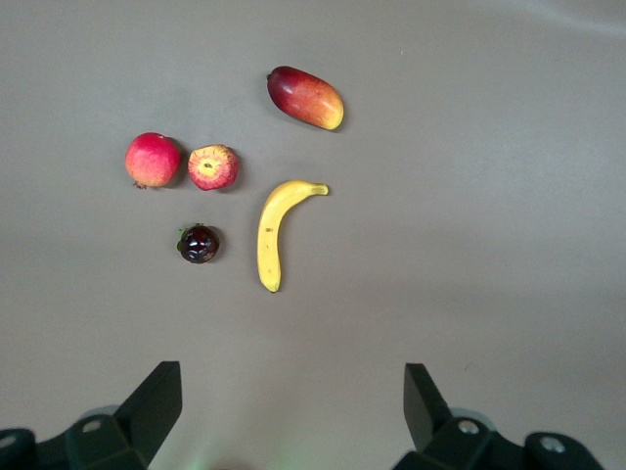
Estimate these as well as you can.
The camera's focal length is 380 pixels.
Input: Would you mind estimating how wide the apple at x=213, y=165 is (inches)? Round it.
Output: About 3 in across.
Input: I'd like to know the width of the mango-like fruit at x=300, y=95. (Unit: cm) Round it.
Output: 6 cm
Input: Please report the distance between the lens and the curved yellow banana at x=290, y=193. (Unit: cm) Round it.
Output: 58 cm.
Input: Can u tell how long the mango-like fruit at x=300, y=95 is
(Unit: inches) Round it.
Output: About 5 in, I think.
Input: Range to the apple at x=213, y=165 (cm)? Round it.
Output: Around 54 cm.
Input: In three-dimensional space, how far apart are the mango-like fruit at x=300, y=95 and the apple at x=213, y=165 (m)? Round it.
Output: Just about 0.16 m.
